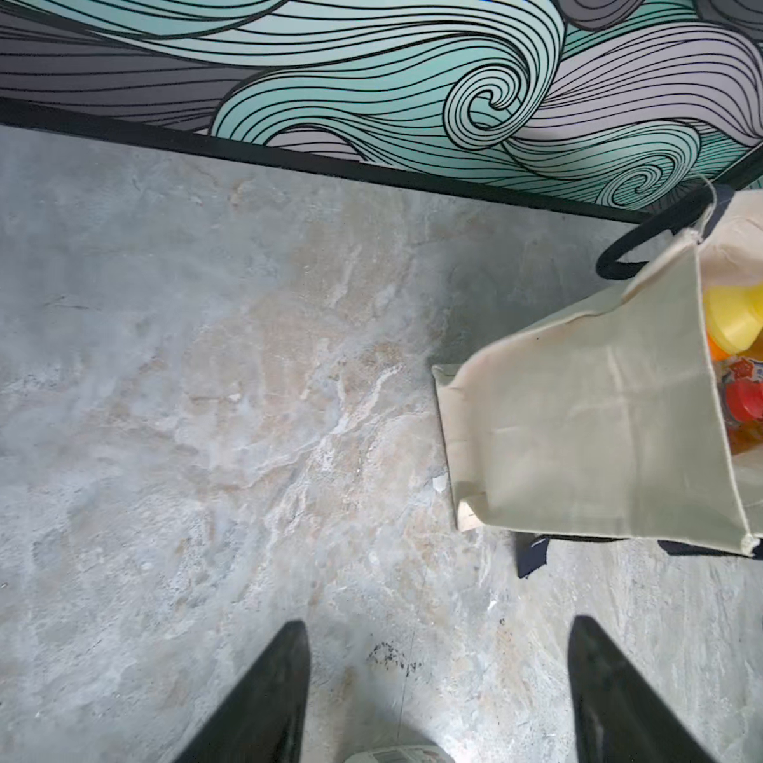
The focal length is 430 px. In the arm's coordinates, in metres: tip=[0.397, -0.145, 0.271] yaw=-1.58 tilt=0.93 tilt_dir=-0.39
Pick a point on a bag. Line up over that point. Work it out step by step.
Bag: at (582, 424)
Where the gripper would land: (277, 589)
Offset right in the picture: about 0.148 m
Offset up in the picture: about 0.091 m
Picture right, in the arm's axes = (cos(yaw), sin(yaw)) = (cos(-1.58), sin(-1.58)) = (-0.009, -1.000)
Picture up, in the arm's axes = (-sin(yaw), cos(yaw)) = (1.000, -0.009)
Move = offset right * picture right + offset up * picture up = 0.148 * (-0.009, -1.000) + 0.091 * (1.000, -0.009) = (0.090, -0.149) m
Goal = tip + move = (0.397, -0.145) + (0.090, -0.149) = (0.487, -0.294) m
Length of the move = sqrt(0.090^2 + (-0.149)^2) = 0.174 m
Lined up to begin with (within 0.02 m)? 0.174 >= 0.02, so no
